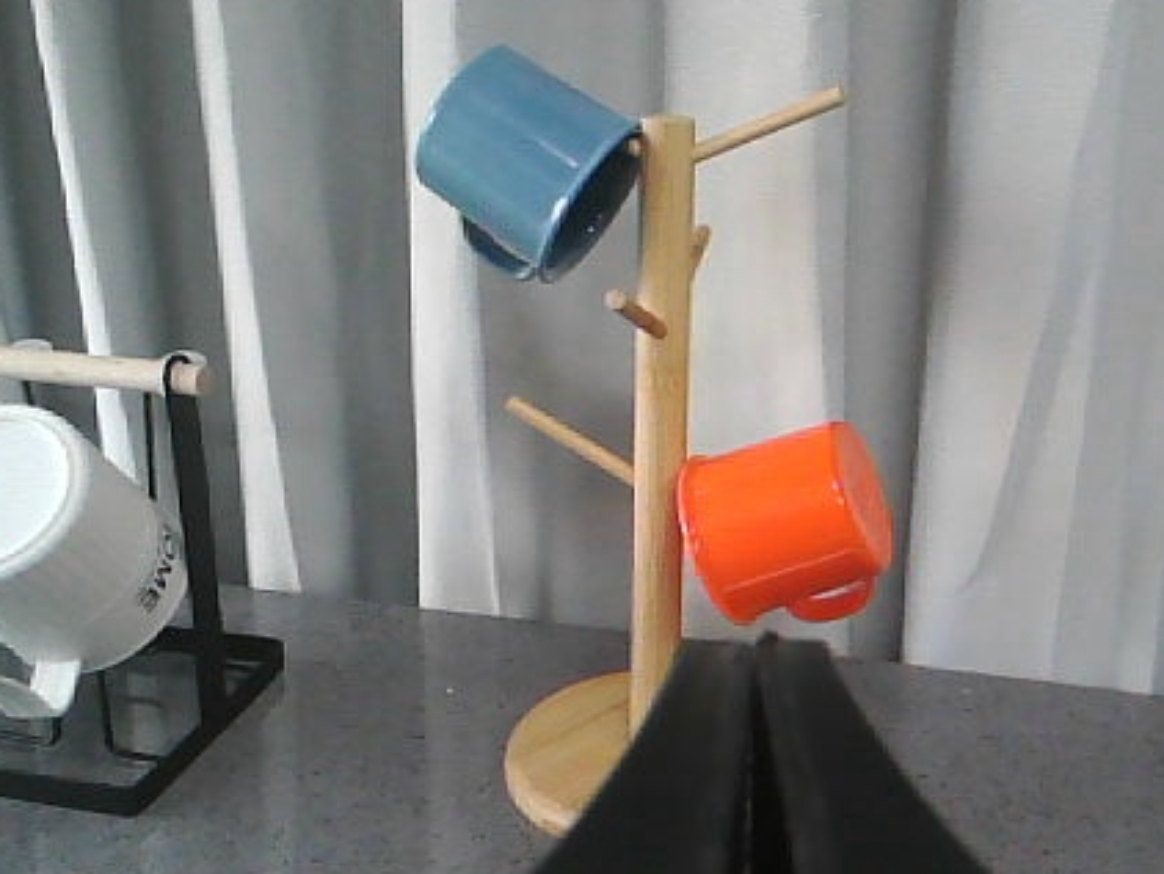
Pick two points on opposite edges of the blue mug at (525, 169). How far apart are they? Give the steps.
Real span: about 8.2 cm
Opposite edges: (431, 115), (610, 219)
Apparent span = sqrt((610 - 431)^2 + (219 - 115)^2) = 207 px
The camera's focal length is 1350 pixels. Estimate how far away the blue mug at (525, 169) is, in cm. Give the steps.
Depth = focal length * real span / apparent span = 1350 * 8.2 / 207 = 53.5 cm
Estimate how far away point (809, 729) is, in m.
0.10
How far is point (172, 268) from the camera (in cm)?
75.3
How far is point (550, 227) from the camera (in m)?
0.52
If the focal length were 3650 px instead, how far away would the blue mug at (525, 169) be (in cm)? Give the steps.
Depth = focal length * real span / apparent span = 3650 * 8.2 / 207 = 144.6 cm
